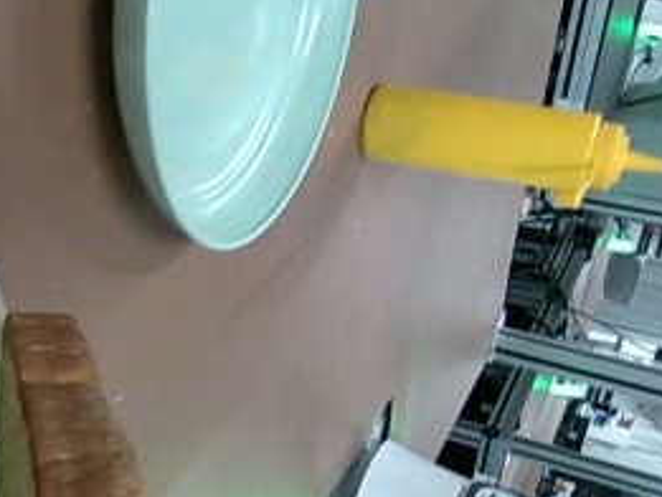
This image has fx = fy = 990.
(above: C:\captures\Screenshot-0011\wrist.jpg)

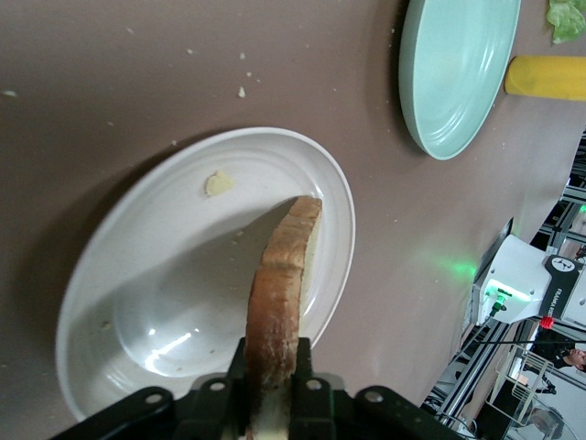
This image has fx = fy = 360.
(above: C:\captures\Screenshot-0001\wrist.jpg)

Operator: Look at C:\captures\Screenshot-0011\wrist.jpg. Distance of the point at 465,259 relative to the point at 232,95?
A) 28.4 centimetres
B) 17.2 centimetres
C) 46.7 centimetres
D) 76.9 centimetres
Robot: D)
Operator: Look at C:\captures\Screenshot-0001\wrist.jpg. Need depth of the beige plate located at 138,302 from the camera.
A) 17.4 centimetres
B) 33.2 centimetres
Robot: A)
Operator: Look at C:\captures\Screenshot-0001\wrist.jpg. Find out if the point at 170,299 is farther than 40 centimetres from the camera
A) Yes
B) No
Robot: B)
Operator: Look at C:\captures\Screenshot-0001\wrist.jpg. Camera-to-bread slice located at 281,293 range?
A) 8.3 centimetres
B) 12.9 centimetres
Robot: B)
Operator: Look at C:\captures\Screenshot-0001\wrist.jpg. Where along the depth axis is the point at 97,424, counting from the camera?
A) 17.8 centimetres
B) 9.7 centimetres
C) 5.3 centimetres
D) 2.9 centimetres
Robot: B)
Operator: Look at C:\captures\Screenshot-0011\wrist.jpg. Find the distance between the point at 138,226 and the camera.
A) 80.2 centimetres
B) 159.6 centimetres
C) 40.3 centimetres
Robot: C)
